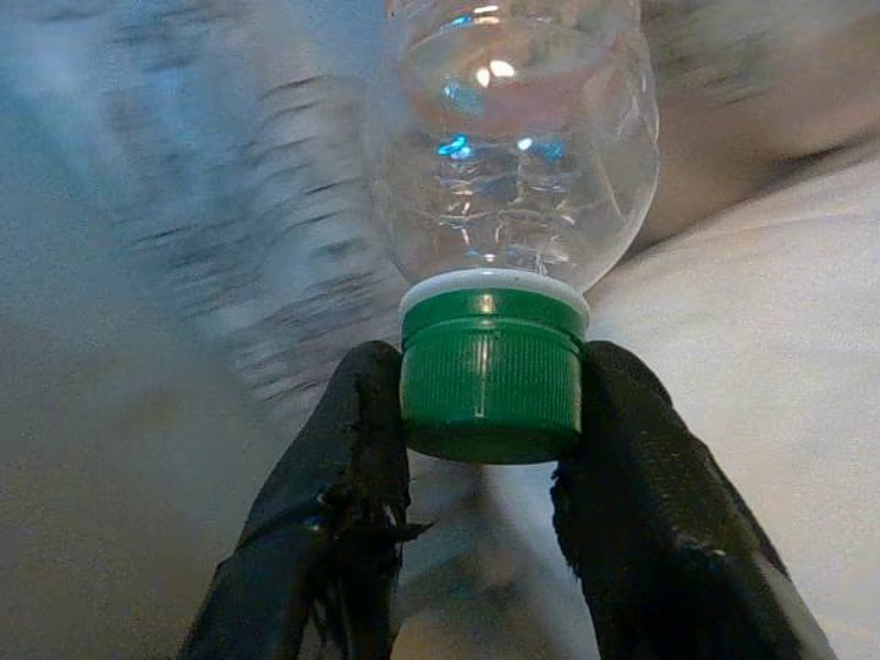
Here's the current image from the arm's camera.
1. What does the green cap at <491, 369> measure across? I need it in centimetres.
2.7
